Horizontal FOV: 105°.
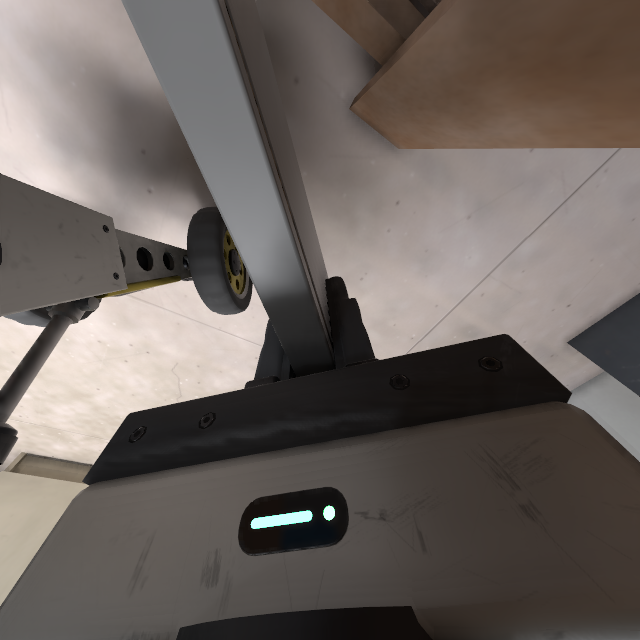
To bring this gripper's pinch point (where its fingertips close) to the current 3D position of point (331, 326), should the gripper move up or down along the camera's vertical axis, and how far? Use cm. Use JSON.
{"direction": "down", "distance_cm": 1.8}

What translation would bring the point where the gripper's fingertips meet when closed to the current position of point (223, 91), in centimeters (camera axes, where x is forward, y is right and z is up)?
(-10.4, -1.6, 3.0)

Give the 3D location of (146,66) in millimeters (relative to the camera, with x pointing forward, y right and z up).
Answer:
(407, -289, 422)

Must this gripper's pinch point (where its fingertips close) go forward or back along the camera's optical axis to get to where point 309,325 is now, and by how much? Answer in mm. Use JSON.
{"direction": "back", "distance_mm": 72}

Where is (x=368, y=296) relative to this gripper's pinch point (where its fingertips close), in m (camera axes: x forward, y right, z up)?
(0.524, 0.137, 0.050)

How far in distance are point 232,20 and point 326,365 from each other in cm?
9.1

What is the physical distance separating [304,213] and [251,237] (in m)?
0.062

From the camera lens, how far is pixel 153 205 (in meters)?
0.526

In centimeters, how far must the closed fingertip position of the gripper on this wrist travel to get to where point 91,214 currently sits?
23.0

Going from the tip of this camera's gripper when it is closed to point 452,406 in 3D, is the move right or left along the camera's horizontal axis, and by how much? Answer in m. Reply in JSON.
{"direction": "right", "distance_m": 0.030}

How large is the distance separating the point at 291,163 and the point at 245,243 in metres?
0.068

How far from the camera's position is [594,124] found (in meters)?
0.137

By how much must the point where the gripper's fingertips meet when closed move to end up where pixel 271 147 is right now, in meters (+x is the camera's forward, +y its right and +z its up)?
(-0.088, -0.010, 0.030)

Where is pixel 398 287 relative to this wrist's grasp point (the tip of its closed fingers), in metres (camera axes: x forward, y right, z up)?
(0.511, 0.216, 0.074)

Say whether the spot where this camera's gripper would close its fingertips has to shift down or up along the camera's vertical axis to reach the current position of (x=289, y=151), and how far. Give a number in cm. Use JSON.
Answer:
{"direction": "up", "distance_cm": 6.4}

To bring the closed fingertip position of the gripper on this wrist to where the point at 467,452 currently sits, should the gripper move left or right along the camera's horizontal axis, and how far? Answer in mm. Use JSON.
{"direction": "right", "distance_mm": 29}

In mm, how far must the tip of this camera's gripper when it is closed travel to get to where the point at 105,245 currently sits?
226

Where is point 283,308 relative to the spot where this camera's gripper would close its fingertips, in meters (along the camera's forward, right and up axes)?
(-0.076, -0.008, -0.011)

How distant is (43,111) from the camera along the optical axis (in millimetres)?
433

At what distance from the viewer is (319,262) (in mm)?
141
